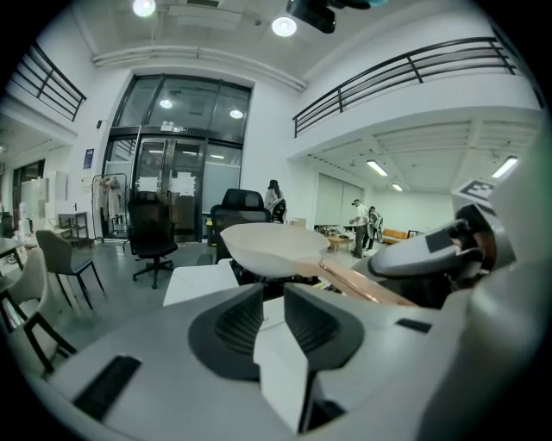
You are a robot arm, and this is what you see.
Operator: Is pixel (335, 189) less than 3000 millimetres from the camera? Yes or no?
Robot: no
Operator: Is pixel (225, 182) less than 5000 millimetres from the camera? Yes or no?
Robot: yes
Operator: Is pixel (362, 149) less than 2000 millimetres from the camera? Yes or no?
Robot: no
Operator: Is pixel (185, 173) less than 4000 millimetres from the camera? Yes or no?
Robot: yes
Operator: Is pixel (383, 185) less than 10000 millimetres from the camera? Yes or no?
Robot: yes
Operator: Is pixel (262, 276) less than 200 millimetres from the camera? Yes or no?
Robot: no
